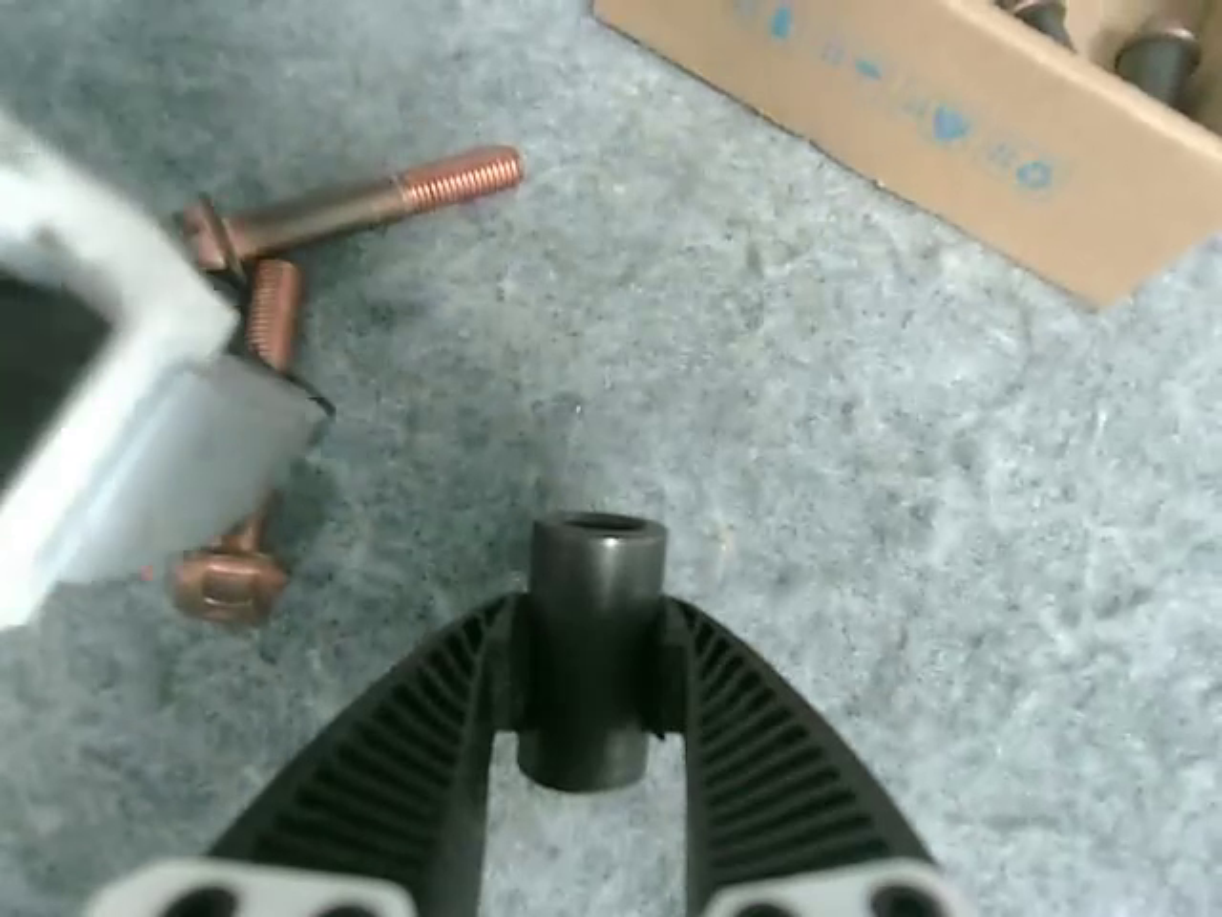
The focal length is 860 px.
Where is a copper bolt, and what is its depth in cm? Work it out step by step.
Position in the image: (222, 243)
Edges: (188, 241), (520, 179)
Size in pixels = √((520 − 188)² + (241 − 179)²) = 338 px
True size ≈ 7.0 cm
Distance from the camera = focal length × true size ÷ size in pixels = 860 × 7.0 ÷ 338 = 17.8 cm
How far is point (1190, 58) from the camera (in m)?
0.228
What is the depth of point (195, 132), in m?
0.189
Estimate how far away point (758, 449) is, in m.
0.187
